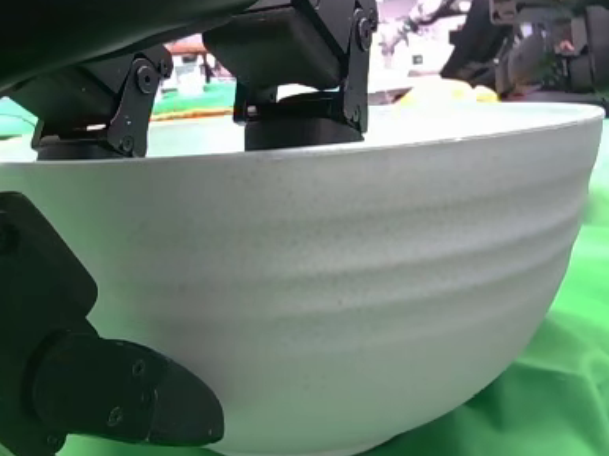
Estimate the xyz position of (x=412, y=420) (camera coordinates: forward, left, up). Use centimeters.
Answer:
(12.5, -2.1, -3.7)

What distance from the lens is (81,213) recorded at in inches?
3.76

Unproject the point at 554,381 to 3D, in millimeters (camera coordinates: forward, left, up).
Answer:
(221, -86, -53)

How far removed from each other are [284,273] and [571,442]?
143mm

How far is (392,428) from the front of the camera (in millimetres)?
124

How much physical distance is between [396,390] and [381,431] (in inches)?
0.49

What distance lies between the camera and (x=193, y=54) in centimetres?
119.7

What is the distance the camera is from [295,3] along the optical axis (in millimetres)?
95

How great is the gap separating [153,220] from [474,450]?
5.63 inches

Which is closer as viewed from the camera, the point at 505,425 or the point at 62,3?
the point at 62,3

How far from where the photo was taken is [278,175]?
3.49 inches

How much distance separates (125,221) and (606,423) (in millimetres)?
174

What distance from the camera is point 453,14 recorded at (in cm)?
267.3

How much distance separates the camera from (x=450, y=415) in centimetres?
21.3

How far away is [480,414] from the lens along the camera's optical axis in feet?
0.697

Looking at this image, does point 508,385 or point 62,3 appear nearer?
point 62,3

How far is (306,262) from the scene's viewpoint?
0.097m

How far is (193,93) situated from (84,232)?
1043 mm

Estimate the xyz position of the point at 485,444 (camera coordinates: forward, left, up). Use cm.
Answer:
(19.8, -5.5, -6.6)

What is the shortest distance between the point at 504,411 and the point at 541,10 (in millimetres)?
252
